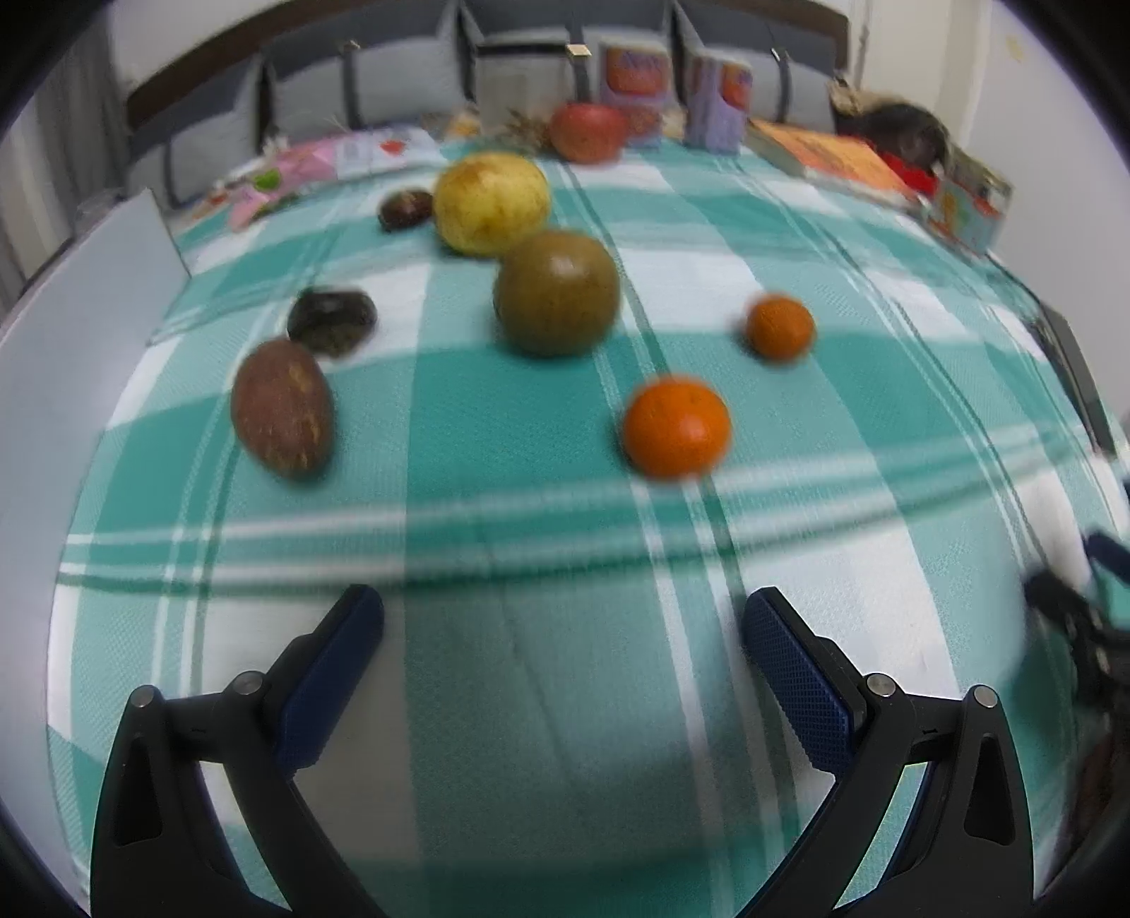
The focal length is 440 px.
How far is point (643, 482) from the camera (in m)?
0.132
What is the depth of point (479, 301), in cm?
18.5
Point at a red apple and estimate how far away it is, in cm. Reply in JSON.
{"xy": [588, 131], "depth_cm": 27.2}
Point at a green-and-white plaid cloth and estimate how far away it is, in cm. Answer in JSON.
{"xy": [495, 452], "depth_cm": 13.8}
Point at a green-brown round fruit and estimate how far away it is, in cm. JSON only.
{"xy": [556, 291], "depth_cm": 13.5}
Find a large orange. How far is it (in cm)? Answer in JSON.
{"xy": [676, 426], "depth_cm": 11.8}
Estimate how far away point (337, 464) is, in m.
0.137
